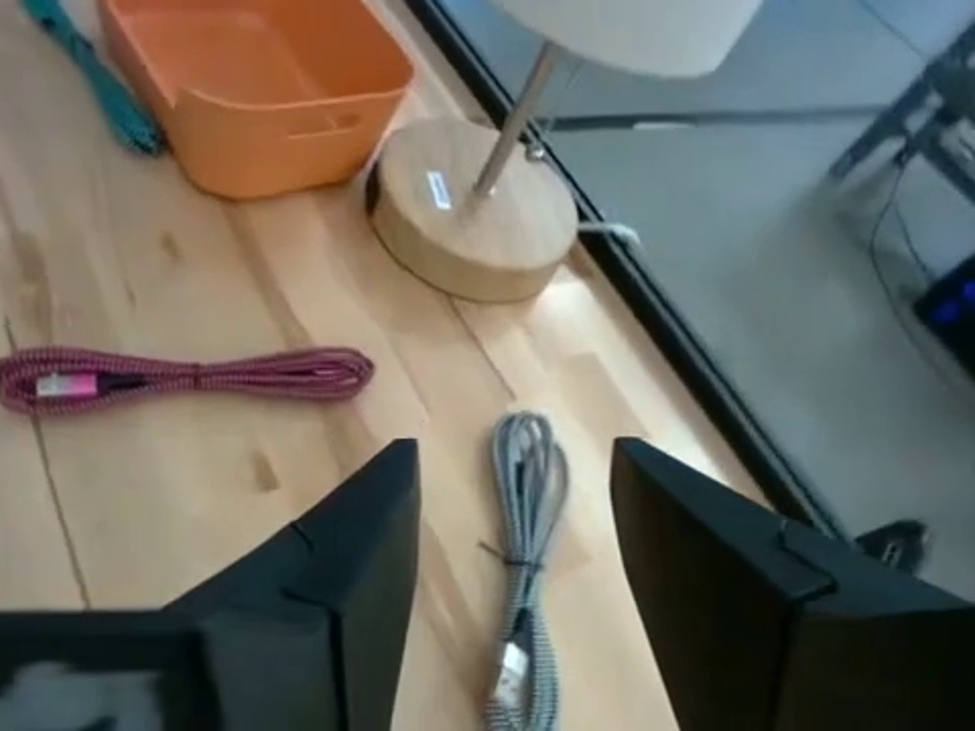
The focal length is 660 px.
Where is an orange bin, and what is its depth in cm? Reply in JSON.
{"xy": [258, 82], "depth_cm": 45.9}
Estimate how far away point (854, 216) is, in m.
2.529
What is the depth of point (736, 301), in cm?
195.4
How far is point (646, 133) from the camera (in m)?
2.313
